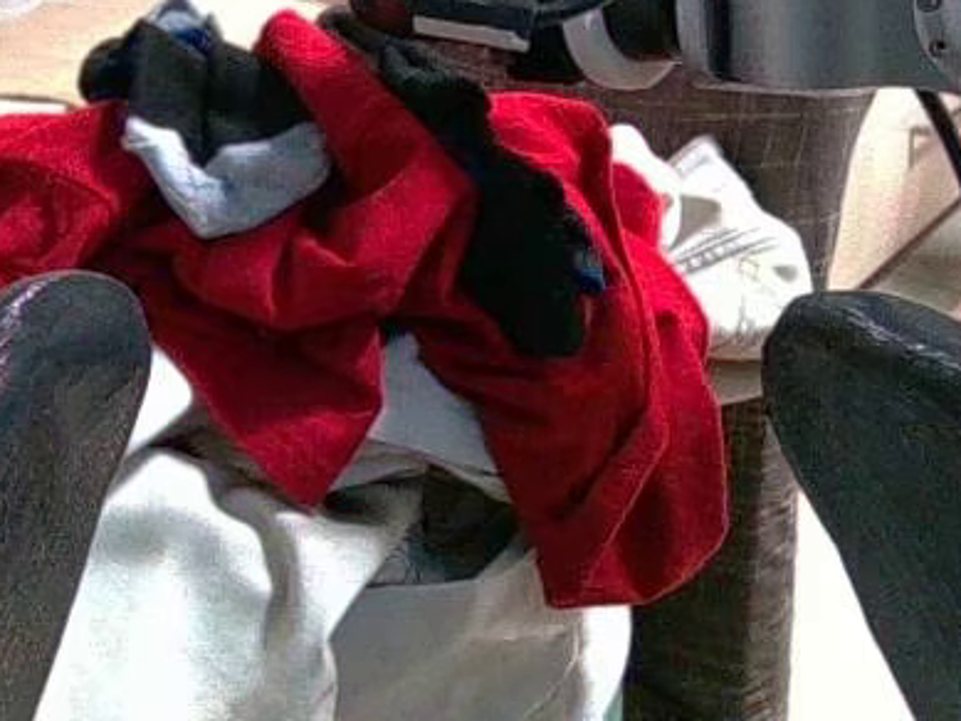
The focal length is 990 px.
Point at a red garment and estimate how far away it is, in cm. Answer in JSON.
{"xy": [604, 438], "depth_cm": 32.0}
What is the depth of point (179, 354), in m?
0.320
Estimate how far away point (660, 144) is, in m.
0.530
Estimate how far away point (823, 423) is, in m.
0.091
